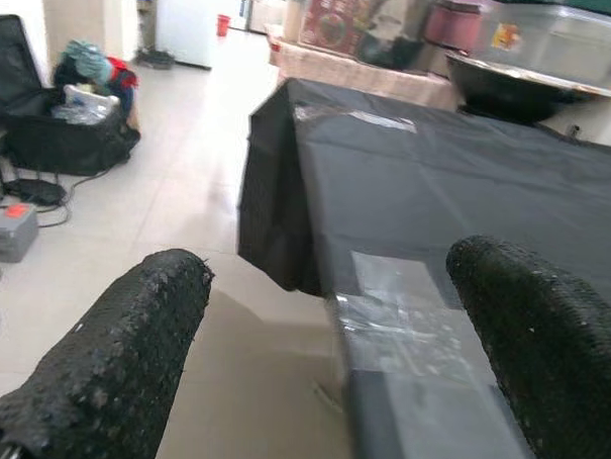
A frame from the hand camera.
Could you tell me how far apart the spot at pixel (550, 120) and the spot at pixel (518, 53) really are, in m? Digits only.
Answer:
0.223
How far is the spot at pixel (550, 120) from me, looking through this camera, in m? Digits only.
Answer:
1.085
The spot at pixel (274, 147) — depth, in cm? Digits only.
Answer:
80.9
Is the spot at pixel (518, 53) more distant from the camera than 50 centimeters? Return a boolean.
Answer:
True
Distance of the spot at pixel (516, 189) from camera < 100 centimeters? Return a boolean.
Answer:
True
